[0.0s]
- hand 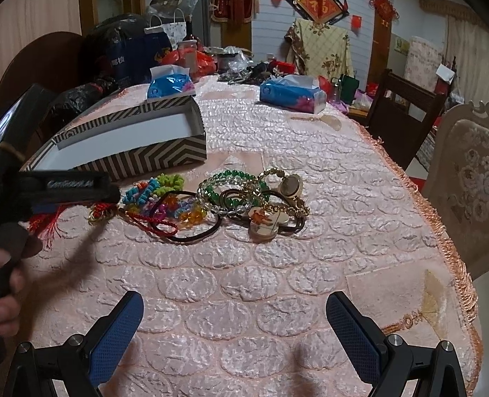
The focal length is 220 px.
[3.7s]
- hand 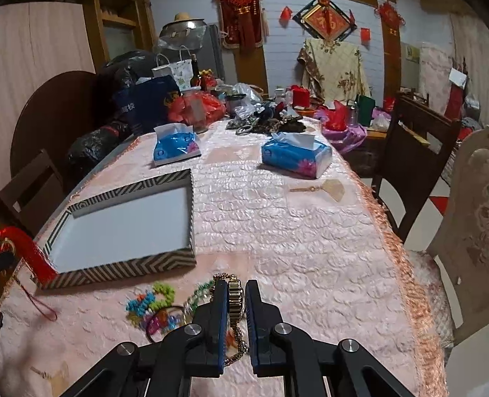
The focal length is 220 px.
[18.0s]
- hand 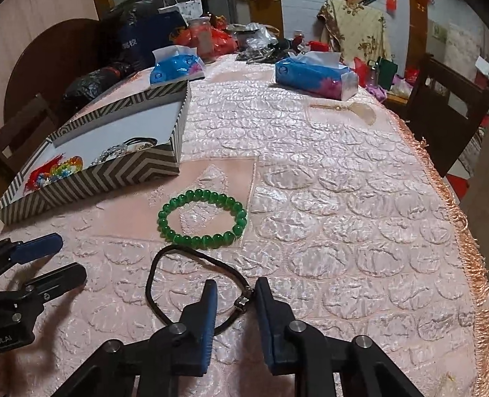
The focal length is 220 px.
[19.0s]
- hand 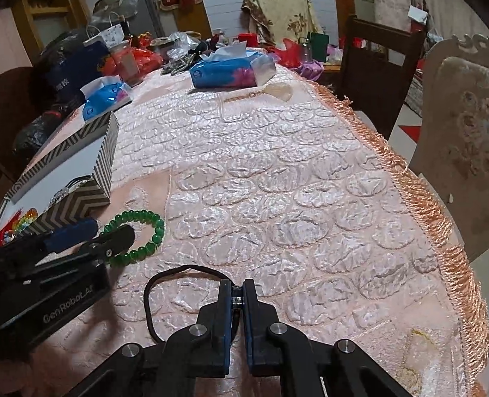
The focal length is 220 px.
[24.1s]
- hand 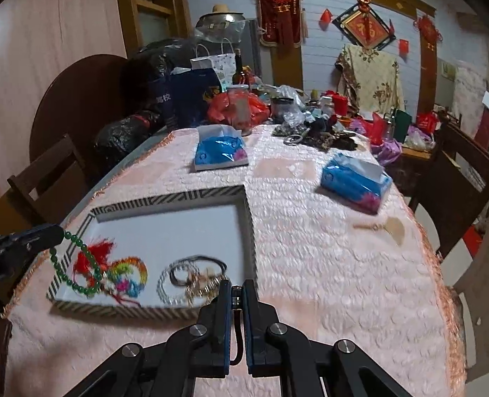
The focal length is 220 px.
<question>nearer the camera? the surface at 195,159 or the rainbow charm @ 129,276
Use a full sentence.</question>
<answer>Of the rainbow charm @ 129,276 and the surface at 195,159, the one nearer the lens is the rainbow charm @ 129,276.</answer>
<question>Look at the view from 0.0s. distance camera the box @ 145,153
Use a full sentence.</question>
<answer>Looking through the camera, the box @ 145,153 is about 0.232 m away.</answer>
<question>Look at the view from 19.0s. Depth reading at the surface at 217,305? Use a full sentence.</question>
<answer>The surface at 217,305 appears at a camera distance of 0.088 m.</answer>
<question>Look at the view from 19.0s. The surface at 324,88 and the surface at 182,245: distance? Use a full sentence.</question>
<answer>The segment joining the surface at 324,88 and the surface at 182,245 has a length of 0.313 m.</answer>
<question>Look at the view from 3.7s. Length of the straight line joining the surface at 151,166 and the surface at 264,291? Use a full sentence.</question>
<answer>Between the surface at 151,166 and the surface at 264,291, the distance is 0.490 m.</answer>
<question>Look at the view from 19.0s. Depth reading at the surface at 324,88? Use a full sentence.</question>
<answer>The distance between the lens and the surface at 324,88 is 0.301 m.</answer>
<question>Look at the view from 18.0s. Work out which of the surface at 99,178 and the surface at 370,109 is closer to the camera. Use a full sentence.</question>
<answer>Comparing the surface at 99,178 with the surface at 370,109, the nearer to the camera is the surface at 99,178.</answer>
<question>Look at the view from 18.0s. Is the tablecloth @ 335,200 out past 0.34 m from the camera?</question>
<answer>no</answer>
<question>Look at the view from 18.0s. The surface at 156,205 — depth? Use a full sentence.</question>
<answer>From the lens, the surface at 156,205 is about 0.176 m away.</answer>
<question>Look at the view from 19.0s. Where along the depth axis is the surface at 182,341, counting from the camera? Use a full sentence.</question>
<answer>From the lens, the surface at 182,341 is about 0.062 m away.</answer>
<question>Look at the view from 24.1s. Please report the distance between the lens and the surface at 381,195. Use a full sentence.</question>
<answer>The camera depth at the surface at 381,195 is 0.338 m.</answer>
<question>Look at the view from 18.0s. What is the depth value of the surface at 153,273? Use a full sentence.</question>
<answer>Seen from the camera, the surface at 153,273 lies at a depth of 0.131 m.</answer>
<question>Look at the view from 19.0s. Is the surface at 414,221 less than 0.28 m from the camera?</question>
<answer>yes</answer>
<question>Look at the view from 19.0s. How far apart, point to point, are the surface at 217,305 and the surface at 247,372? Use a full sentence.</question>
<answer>Measured in 3D, the distance from the surface at 217,305 to the surface at 247,372 is 0.046 m.</answer>
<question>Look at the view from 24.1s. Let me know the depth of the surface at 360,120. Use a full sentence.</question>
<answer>The distance from the camera to the surface at 360,120 is 1.694 m.</answer>
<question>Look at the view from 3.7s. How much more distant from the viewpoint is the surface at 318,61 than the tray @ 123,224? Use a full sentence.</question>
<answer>Compared with the tray @ 123,224, the surface at 318,61 is farther from the lens by 1.893 m.</answer>
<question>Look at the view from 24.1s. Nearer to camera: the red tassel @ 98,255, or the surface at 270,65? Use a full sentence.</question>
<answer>Looking at the red tassel @ 98,255 and the surface at 270,65, the camera sits closer to the red tassel @ 98,255.</answer>
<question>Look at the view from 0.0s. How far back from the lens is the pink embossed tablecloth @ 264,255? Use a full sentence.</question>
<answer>The camera's distance to the pink embossed tablecloth @ 264,255 comes out to 0.165 m.</answer>
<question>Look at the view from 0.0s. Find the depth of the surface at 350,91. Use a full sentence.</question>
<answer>Along the camera's viewing axis, the surface at 350,91 is 1.733 m out.</answer>
